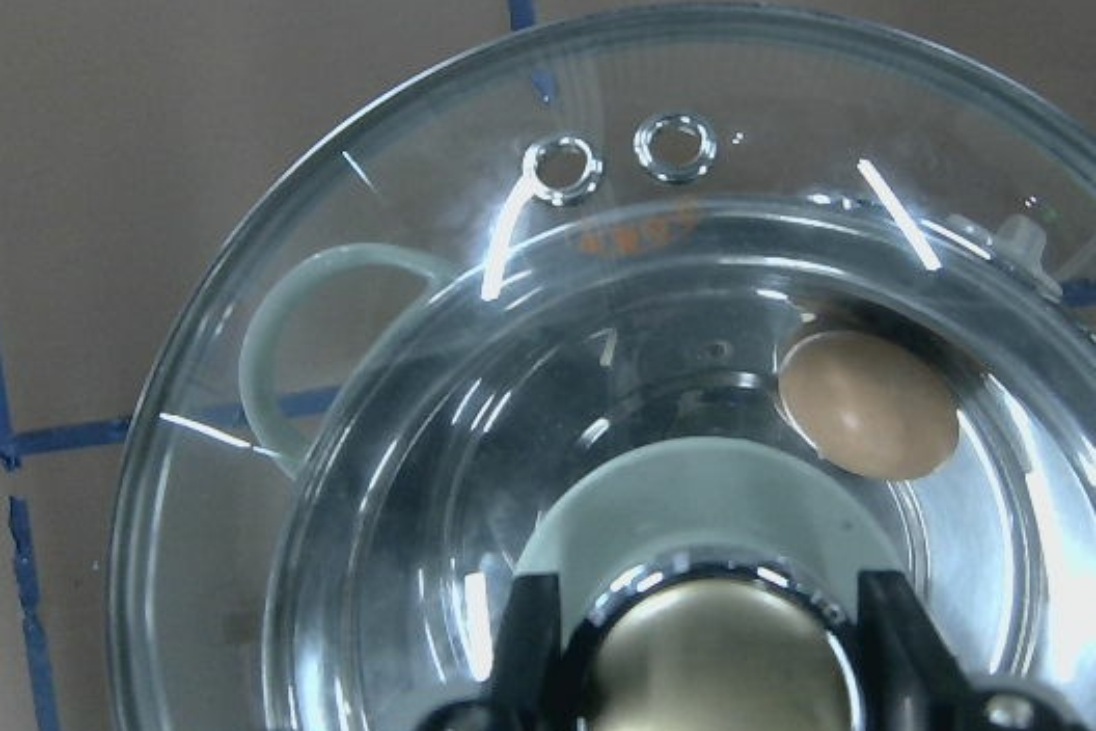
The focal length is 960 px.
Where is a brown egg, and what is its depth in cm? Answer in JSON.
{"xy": [877, 412], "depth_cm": 24.7}
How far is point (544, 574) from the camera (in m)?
0.152
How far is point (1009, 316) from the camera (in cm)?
21.7
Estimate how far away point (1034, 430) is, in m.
0.224
